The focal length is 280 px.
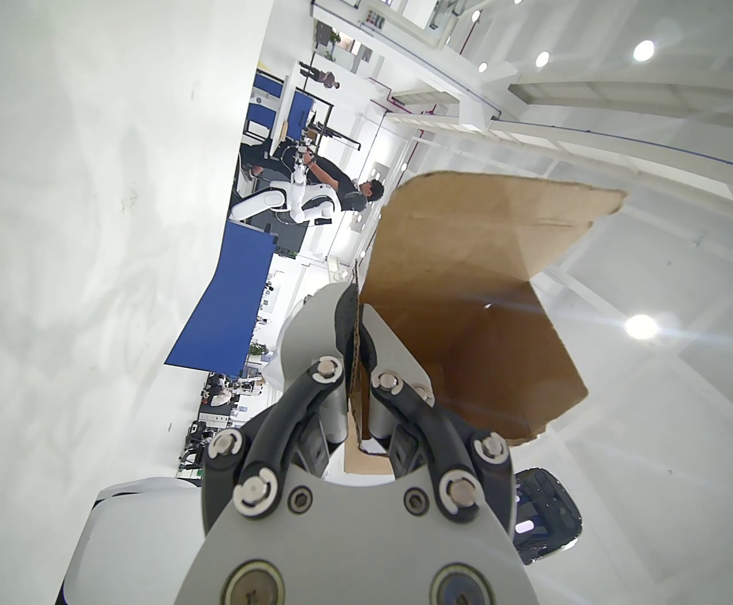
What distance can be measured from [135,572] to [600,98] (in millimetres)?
7150

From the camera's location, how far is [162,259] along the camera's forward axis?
0.302m

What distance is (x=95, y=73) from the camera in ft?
0.414

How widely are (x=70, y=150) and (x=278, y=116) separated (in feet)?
6.483

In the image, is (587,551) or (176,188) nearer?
(176,188)

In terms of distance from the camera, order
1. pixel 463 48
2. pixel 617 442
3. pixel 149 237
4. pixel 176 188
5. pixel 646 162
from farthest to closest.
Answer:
pixel 463 48 > pixel 617 442 > pixel 646 162 > pixel 176 188 > pixel 149 237

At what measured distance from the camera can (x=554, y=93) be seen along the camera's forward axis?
4940 mm

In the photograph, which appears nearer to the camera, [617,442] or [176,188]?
[176,188]

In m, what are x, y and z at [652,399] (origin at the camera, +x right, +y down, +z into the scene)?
(4.201, 1.259, 3.560)

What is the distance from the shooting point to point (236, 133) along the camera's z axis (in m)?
0.459

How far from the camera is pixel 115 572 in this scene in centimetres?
29.8

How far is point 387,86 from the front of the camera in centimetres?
702.6

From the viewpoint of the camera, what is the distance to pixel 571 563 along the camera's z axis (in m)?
3.978

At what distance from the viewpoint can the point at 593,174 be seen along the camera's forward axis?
4.434m

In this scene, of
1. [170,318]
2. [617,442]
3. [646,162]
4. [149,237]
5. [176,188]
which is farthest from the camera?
[617,442]

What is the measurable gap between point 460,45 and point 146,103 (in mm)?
8447

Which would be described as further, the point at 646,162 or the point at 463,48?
the point at 463,48

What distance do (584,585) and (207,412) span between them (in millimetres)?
8049

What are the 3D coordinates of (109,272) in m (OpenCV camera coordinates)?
(-0.190, -0.029, 0.201)

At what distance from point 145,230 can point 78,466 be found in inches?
8.39

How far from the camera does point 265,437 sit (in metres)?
0.069

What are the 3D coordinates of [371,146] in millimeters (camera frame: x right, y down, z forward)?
(407, -4523, 7490)

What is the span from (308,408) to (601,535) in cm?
632.9
